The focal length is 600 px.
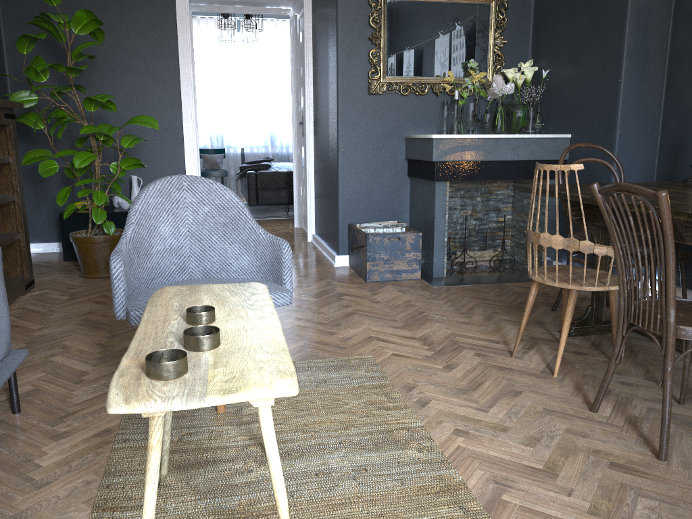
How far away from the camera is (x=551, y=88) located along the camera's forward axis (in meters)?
4.29

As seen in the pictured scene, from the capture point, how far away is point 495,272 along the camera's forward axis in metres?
4.30

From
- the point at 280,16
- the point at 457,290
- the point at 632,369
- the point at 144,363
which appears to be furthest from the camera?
the point at 280,16

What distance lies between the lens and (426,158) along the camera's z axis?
406cm

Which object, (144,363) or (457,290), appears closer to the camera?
(144,363)

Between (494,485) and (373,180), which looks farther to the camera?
(373,180)

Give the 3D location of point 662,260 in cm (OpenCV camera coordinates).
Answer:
(92, -2, 173)

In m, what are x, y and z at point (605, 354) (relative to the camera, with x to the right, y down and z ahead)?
(1.16, 0.38, 2.68)

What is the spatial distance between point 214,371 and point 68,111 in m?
3.59

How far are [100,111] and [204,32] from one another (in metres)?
4.84

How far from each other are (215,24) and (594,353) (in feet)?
27.4

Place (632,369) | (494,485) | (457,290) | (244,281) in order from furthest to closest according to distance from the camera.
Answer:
(457,290) > (632,369) > (244,281) > (494,485)

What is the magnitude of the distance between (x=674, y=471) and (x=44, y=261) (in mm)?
4569

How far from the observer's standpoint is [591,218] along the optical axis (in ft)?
9.04

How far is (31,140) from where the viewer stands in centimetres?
498

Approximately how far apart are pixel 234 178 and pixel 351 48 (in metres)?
5.89

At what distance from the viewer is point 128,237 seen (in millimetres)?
2127

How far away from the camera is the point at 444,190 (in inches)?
159

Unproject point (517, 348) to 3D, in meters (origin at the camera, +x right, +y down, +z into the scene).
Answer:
(0.75, 0.35, 2.64)

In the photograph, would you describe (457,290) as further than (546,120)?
No

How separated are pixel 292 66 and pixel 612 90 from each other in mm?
3484

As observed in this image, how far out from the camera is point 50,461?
181 centimetres

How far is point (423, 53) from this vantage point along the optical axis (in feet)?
14.3
